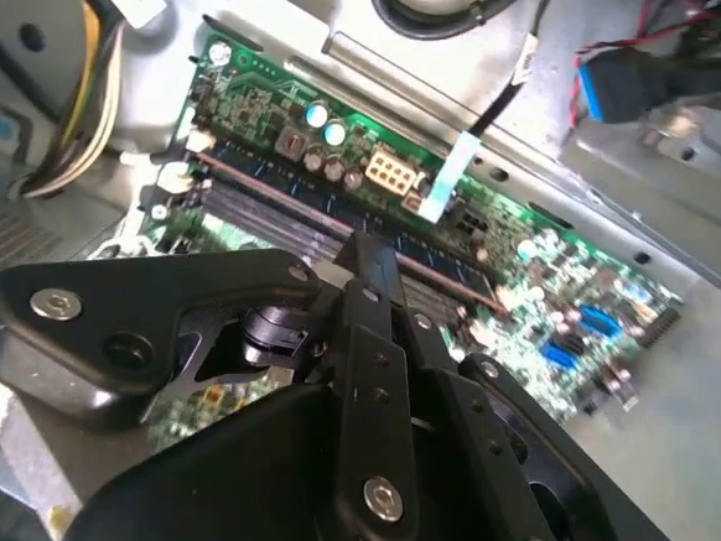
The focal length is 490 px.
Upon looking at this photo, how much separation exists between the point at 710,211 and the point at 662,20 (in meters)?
0.103

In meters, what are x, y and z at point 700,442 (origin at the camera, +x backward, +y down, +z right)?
(-0.204, 0.072, 0.141)

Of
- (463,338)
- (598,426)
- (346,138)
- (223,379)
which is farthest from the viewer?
(598,426)

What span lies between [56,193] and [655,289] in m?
0.276

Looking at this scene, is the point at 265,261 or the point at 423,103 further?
the point at 423,103

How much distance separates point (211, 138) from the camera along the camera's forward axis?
0.617ft

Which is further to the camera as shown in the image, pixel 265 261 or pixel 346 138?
pixel 346 138

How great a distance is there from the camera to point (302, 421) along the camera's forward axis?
7.8 cm

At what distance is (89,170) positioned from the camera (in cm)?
21.5

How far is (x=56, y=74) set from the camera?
0.649 feet

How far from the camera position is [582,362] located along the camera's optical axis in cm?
25.3

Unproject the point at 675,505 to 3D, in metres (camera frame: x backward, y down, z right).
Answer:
(-0.202, 0.097, 0.130)

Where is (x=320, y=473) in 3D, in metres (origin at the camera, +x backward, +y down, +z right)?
(-0.069, 0.029, -0.006)

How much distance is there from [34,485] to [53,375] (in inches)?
0.59

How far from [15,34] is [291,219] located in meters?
0.132

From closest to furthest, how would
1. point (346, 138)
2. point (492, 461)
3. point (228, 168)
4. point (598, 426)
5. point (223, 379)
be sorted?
point (492, 461) < point (223, 379) < point (228, 168) < point (346, 138) < point (598, 426)

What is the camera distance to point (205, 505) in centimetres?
5.8

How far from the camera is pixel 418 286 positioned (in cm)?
22.6

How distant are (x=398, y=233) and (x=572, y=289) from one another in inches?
3.63

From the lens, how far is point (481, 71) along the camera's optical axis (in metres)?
0.203

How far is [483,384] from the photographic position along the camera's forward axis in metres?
0.110

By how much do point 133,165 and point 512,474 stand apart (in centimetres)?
19.3

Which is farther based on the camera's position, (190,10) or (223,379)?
(190,10)
